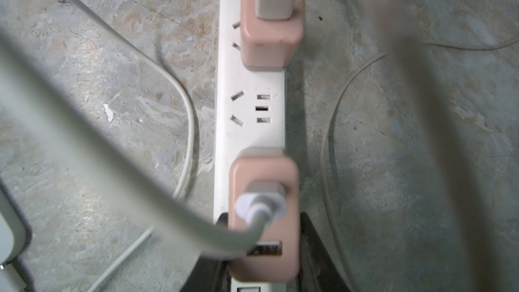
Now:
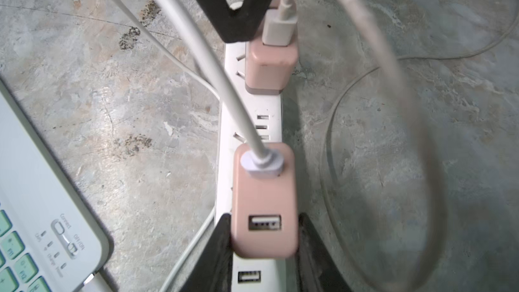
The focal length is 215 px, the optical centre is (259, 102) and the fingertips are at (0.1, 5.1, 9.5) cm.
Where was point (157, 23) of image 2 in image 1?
out of view
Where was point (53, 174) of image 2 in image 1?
out of view
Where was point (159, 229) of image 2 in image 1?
[85, 225]
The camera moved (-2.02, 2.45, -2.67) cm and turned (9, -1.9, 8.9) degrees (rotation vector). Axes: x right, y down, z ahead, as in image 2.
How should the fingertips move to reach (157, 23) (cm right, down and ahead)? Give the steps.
Same point in image 1: out of view, so can't triangulate
Depth ≈ 19.2 cm
Right of the camera ≈ -9.1 cm
Down from the camera ≈ -6.6 cm
Offset = (right, down, depth) - fingertips = (-9.1, -6.6, 19.2) - (0.1, 5.1, 9.5) = (-9.2, -11.7, 9.7) cm
Is that point where the fingertips would close? no
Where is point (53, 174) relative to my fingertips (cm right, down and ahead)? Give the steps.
Same point in image 1: out of view, so can't triangulate
Depth ≈ 15.5 cm
Right of the camera ≈ -14.9 cm
Down from the camera ≈ 4.8 cm
Offset = (right, down, depth) - fingertips = (-14.9, 4.8, 15.5) - (0.1, 5.1, 9.5) = (-15.0, -0.3, 6.0) cm
Is that point where the fingertips would close? no
